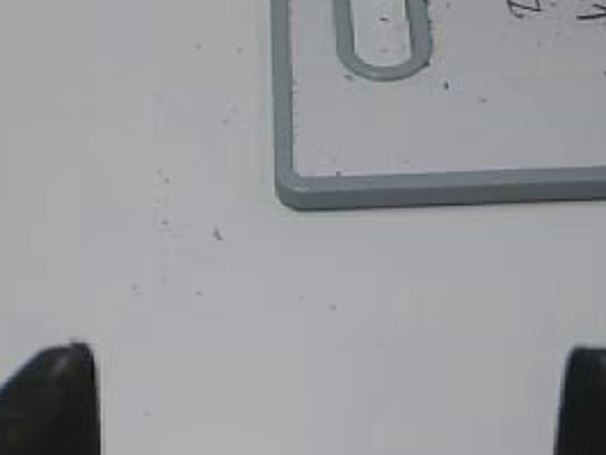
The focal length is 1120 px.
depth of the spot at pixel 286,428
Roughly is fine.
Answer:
Roughly 15 inches.
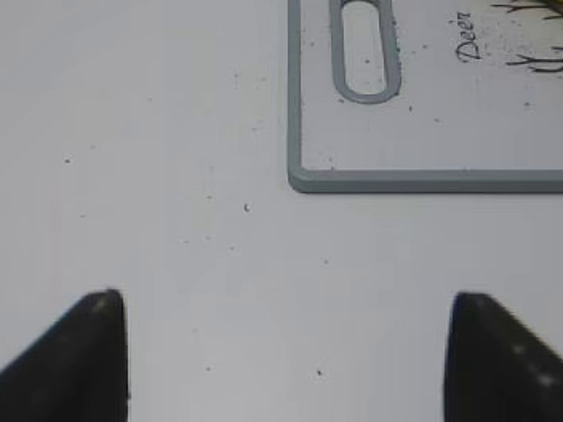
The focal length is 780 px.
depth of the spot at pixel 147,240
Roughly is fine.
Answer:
Roughly 16 inches.
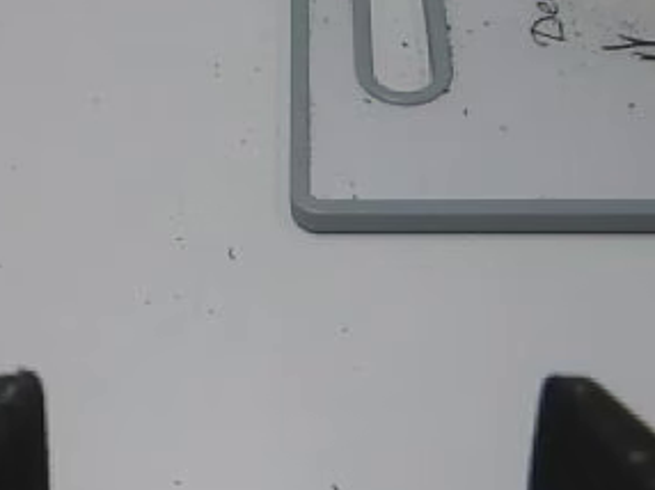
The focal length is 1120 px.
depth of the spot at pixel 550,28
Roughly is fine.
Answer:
Roughly 19 inches.
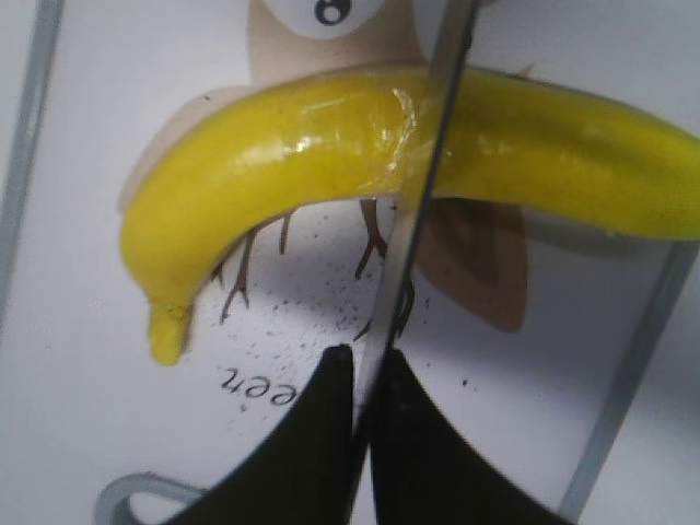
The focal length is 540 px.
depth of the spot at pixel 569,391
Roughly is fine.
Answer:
Roughly 7 inches.
